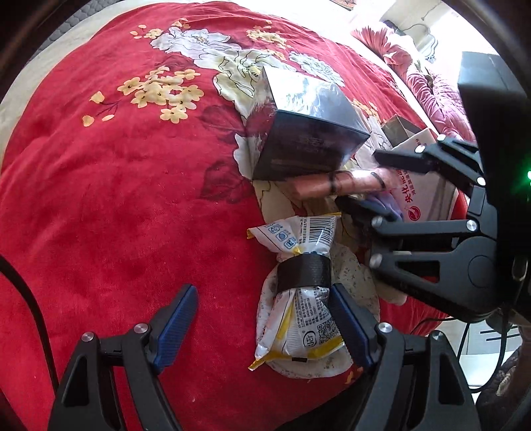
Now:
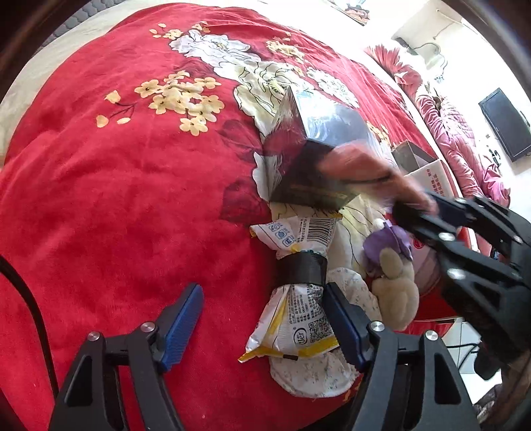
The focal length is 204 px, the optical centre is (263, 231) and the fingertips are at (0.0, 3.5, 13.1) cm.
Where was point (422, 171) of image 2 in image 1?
[411, 141]
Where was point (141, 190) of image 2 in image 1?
[125, 178]
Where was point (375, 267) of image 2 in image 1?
[368, 239]
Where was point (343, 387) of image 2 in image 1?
[342, 366]
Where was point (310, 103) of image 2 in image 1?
[281, 79]
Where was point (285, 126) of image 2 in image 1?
[260, 103]
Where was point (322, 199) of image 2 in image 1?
[307, 172]
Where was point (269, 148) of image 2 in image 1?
[250, 128]
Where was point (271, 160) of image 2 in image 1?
[252, 140]
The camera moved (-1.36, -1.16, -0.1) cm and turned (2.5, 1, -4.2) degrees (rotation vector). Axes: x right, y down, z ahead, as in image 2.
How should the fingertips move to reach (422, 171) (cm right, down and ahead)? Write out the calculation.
Same point in image 1: (411, 141)
Lens distortion: too large to triangulate
Depth ≈ 17.4 cm
Right of the camera ≈ 18.2 cm
Down from the camera ≈ -6.9 cm
Offset = (right, down, depth) - fingertips = (18.2, -6.9, 17.4) - (0.0, 3.5, 13.1) = (18.2, -10.4, 4.3) cm
Between the fingers? no
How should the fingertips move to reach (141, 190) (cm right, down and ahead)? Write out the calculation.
Same point in image 1: (125, 178)
Lens distortion: too large to triangulate
Depth ≈ 11.1 cm
Right of the camera ≈ -7.7 cm
Down from the camera ≈ -2.6 cm
Offset = (right, down, depth) - fingertips = (-7.7, -2.6, 11.1) - (0.0, 3.5, 13.1) = (-7.7, -6.1, -2.0) cm
Between the fingers? no
